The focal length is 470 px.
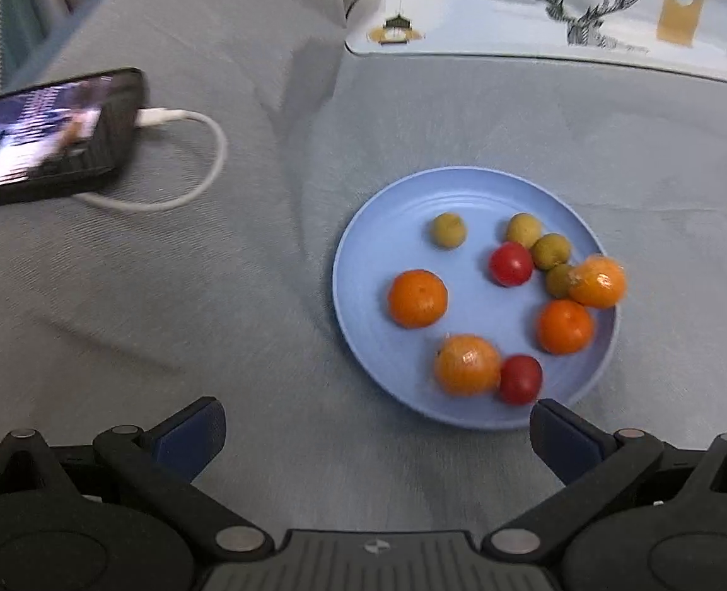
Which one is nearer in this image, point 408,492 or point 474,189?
point 408,492

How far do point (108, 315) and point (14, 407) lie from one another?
0.201ft

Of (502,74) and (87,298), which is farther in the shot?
(502,74)

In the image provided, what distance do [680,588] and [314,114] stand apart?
0.40 metres

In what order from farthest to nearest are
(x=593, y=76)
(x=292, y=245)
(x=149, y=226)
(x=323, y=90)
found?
1. (x=593, y=76)
2. (x=323, y=90)
3. (x=292, y=245)
4. (x=149, y=226)

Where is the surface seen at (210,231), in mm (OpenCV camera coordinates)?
(-81, -34, 239)

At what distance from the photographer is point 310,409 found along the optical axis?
261 millimetres

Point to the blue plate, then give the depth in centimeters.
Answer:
(374,245), 33.0 centimeters

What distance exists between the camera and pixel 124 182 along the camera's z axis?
19.8cm

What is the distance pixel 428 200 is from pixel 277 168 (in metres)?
0.12

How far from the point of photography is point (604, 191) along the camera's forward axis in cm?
36.9

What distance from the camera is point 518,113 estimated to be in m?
0.41

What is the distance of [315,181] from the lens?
1.190ft

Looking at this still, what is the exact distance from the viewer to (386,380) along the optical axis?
10.94 inches

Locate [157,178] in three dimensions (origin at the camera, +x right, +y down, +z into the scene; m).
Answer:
(-0.101, -0.057, 0.208)

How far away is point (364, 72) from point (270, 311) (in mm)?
303

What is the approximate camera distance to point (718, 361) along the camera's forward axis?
292 millimetres

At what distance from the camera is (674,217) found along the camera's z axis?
1.162 feet
